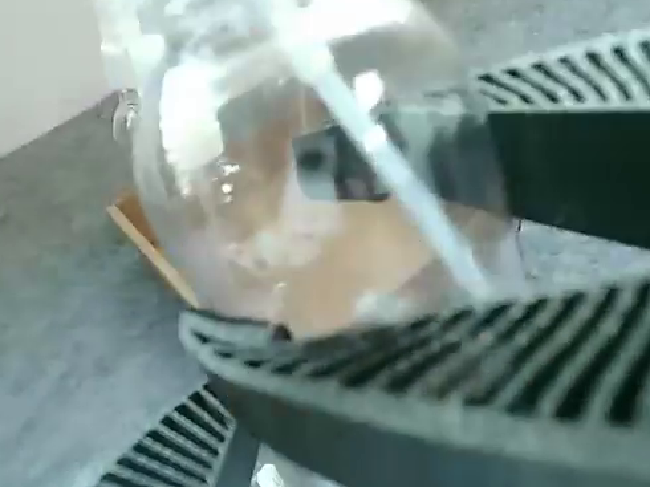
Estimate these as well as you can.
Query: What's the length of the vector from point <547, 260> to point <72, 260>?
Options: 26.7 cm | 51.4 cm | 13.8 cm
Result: 26.7 cm
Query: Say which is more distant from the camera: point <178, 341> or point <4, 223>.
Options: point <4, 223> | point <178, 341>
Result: point <4, 223>
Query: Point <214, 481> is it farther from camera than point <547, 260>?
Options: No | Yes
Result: No
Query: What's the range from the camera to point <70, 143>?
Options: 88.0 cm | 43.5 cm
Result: 43.5 cm
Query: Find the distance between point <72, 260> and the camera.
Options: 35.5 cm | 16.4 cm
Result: 35.5 cm
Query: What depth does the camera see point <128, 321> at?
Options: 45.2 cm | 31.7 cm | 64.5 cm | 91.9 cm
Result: 31.7 cm
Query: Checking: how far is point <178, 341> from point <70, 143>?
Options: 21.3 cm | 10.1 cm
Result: 21.3 cm
